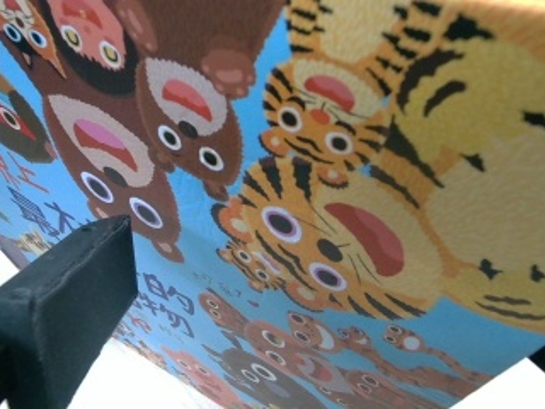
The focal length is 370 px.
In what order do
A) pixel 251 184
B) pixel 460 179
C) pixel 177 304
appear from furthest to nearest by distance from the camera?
pixel 177 304
pixel 251 184
pixel 460 179

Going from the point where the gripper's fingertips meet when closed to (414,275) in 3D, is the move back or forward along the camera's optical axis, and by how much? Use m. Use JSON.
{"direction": "back", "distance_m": 0.052}

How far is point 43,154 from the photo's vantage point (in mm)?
101

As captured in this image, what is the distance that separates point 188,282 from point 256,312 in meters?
0.025

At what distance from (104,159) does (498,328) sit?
0.282 ft

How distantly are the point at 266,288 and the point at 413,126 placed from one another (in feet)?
0.193

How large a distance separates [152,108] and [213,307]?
0.074 m

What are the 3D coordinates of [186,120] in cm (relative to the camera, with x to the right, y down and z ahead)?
(-1.4, -1.4, 6.2)

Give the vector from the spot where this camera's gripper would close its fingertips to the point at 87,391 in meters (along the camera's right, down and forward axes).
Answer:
(-0.133, 0.120, 0.136)

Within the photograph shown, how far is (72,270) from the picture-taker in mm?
67

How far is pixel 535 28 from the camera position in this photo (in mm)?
32

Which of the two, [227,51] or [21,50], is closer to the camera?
[227,51]

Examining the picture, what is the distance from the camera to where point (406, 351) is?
0.080m

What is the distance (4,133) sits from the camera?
0.105 metres

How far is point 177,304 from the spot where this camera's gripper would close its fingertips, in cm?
6.1

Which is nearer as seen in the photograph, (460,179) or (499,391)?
(460,179)

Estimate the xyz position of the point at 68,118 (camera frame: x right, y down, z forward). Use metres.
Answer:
(-0.045, -0.019, 0.082)

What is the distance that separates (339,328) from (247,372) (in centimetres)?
9.7

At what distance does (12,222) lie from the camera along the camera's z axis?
18.4cm

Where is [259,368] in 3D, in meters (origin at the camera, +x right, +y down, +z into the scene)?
(-0.005, 0.068, 0.153)

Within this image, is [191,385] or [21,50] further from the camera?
[191,385]

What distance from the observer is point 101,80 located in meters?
0.067

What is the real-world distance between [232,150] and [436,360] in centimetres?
6.0

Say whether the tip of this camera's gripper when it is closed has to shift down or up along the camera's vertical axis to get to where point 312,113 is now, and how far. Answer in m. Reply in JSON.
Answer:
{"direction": "up", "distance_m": 0.018}

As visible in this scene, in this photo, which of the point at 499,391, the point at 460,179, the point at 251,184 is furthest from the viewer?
the point at 499,391

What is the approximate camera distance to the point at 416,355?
7.9cm

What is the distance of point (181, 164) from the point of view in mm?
71
